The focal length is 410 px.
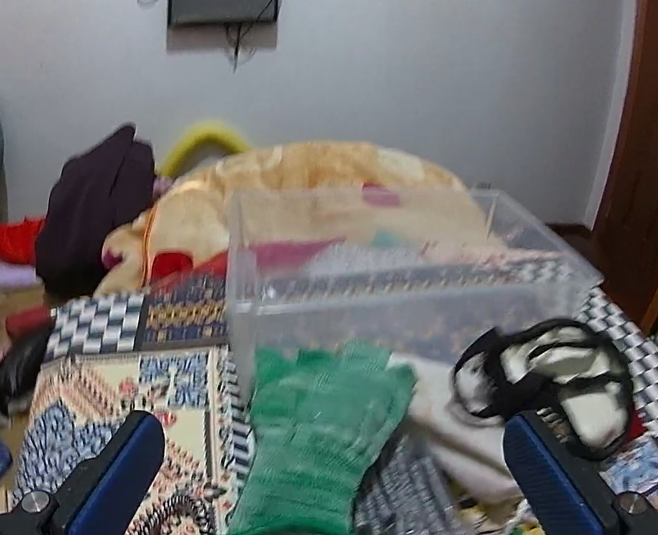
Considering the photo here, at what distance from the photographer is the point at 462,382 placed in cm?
18.9

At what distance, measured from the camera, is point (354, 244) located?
0.38 meters

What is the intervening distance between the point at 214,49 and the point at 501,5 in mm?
1264

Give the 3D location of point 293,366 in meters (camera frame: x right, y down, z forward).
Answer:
(-0.017, 0.048, 0.194)

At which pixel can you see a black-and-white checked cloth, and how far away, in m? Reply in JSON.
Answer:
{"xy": [408, 509], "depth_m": 0.159}

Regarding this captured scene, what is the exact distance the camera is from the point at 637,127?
1714 millimetres

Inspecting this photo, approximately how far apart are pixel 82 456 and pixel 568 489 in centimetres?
24.9

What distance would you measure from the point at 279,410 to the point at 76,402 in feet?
0.55

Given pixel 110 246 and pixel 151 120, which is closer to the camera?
pixel 110 246

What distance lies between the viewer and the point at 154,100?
1.39 m

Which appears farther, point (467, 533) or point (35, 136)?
point (35, 136)

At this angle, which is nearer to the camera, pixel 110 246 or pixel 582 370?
pixel 582 370

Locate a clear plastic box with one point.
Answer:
(401, 281)

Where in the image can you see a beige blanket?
(321, 181)

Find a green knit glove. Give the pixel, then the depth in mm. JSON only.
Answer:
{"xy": [321, 455], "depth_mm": 155}

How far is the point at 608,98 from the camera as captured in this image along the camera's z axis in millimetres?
1833

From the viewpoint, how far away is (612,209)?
6.535ft

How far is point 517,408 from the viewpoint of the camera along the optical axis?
6.96 inches

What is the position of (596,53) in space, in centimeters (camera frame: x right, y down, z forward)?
(144.4, -120.3, 167.7)

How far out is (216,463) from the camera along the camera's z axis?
20.6 centimetres

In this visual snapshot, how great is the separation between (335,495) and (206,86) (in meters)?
1.57
